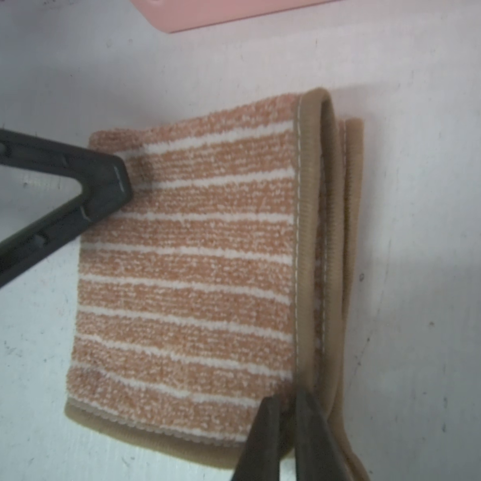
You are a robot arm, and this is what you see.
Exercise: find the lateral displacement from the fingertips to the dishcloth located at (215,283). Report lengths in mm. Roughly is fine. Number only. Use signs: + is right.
-21
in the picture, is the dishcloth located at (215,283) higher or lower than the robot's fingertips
higher
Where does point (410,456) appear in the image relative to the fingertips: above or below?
below
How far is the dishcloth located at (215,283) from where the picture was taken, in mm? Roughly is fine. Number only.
105
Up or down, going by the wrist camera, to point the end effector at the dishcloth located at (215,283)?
up
